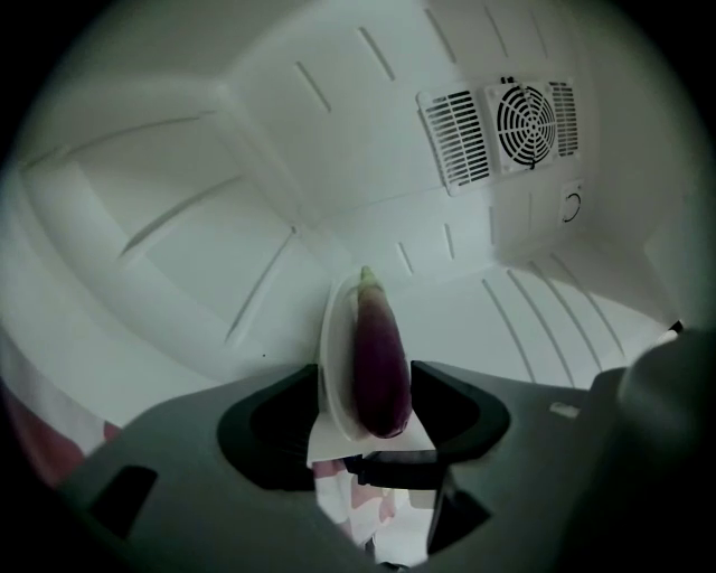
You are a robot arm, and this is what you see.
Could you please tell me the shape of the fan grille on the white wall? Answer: Round
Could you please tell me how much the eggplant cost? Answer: I'm sorry, but I can't tell the eggplant's price from a photo.
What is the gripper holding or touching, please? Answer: A white dish
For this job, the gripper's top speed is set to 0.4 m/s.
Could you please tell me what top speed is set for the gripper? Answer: The gripper's top speed is set to 0.4 m/s.
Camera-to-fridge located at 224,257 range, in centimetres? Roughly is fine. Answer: 9 cm
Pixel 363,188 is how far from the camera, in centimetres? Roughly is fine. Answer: 17 cm
